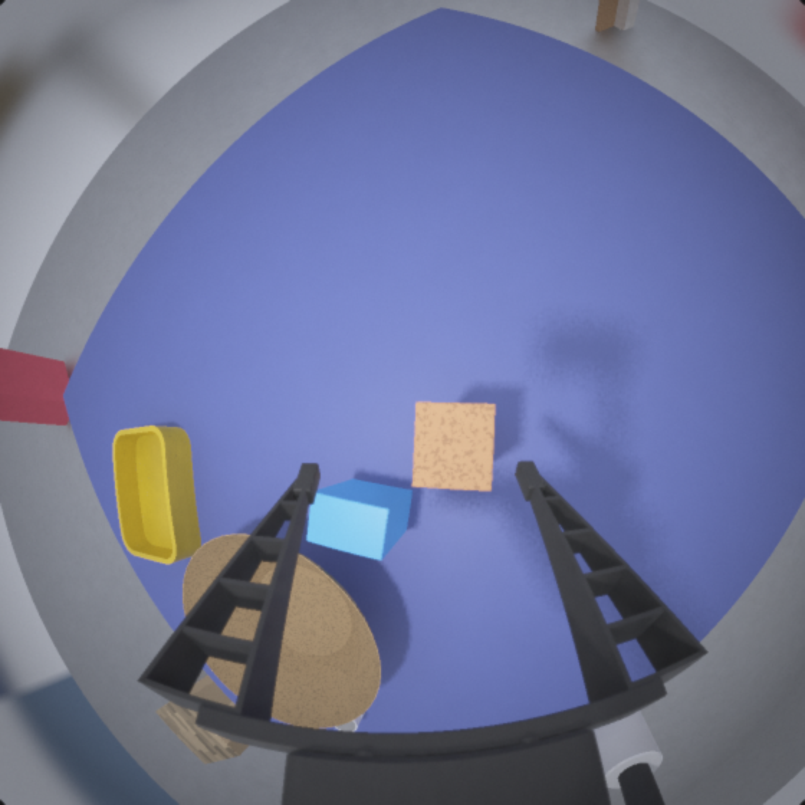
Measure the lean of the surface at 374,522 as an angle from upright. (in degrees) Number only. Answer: 90
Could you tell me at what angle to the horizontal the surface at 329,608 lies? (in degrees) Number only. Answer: 0
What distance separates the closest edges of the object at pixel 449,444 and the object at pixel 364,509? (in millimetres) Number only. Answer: 38
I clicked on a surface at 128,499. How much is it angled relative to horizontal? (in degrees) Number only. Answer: 90
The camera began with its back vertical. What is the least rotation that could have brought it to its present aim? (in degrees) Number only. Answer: 76
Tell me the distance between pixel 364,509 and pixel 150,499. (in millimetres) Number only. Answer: 373
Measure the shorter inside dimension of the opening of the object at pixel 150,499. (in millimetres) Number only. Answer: 119
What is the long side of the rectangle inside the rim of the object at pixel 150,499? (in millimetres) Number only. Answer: 162
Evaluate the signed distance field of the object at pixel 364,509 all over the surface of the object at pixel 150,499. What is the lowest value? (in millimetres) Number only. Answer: 216
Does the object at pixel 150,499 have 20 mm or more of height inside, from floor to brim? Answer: yes
